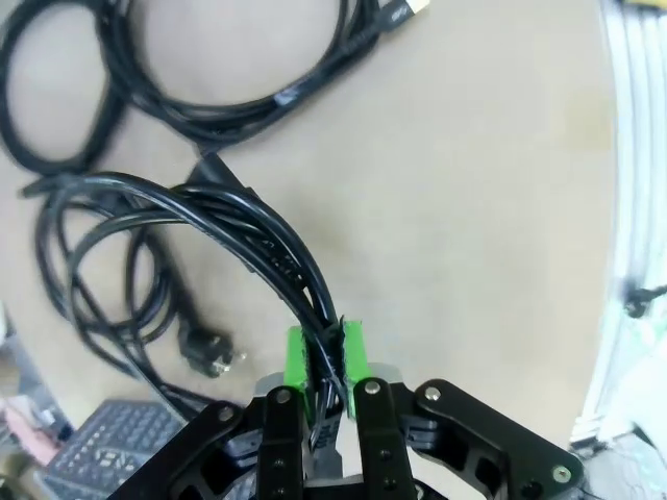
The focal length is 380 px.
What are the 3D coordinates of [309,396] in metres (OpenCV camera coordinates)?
(-0.008, 0.045, 0.115)

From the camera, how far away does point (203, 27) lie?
0.198 m

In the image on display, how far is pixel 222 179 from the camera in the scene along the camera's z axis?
0.135m

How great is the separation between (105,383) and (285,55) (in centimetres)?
35.4

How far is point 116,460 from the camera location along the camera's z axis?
0.808 feet

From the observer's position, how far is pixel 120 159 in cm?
23.7

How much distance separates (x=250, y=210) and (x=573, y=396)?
12.86 inches

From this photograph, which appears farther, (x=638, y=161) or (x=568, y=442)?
(x=638, y=161)

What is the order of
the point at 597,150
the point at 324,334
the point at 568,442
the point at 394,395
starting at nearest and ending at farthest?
the point at 394,395
the point at 324,334
the point at 597,150
the point at 568,442

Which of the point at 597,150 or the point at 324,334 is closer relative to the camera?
the point at 324,334

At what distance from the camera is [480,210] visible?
0.229m

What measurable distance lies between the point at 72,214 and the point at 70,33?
0.147 meters

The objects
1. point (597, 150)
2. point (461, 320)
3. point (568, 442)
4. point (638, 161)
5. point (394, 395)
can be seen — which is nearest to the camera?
point (394, 395)

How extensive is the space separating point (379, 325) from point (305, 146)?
13.5cm

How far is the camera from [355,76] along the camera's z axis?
205 millimetres

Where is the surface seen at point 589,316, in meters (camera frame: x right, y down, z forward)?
(0.203, 0.048, 0.251)

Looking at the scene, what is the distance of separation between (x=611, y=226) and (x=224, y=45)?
0.290 m

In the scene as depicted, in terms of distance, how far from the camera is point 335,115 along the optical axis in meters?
0.215

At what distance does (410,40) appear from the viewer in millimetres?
193

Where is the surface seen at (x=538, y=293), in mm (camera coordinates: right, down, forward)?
(148, 27, 248)

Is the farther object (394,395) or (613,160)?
(613,160)

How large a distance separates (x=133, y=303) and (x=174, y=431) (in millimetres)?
116

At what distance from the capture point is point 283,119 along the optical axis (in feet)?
0.718
